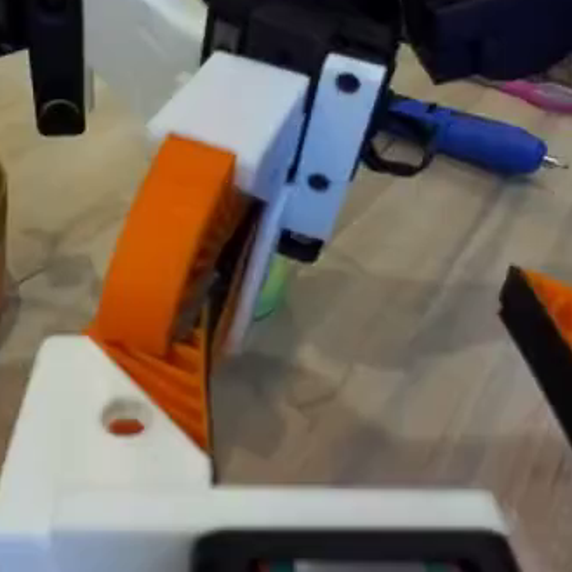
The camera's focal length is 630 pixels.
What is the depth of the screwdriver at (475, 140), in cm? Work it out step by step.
Real size ~ 4.5 cm
Opposite edges: (468, 162), (483, 117)
Apparent size = sqrt((483 - 468)**2 + (162 - 117)**2) = 47 px
Distance = focal length * real size / apparent size = 630 * 4.5 / 47 = 60.3 cm
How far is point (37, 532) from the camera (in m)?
0.088
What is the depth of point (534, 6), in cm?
27.0
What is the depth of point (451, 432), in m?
0.367
